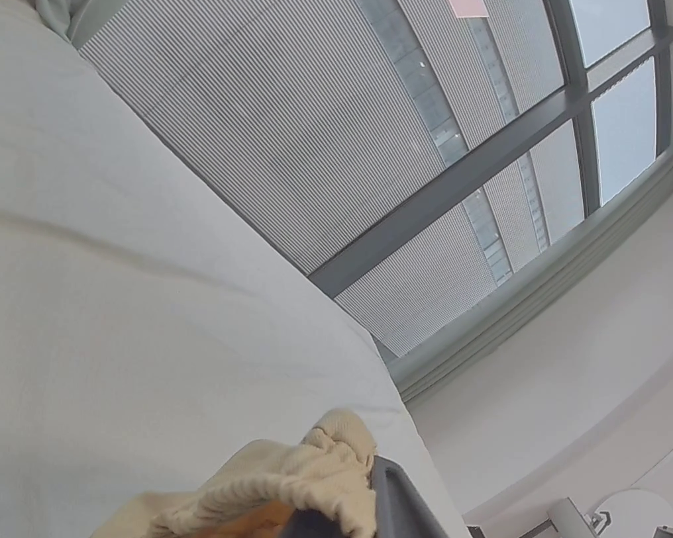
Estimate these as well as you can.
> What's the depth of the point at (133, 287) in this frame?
0.46 metres.
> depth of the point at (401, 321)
Roughly 1.83 metres from the viewpoint.
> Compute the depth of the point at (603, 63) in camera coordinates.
Approximately 1.37 metres.
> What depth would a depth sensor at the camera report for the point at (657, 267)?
The point at (657, 267) sits about 1.68 metres away.
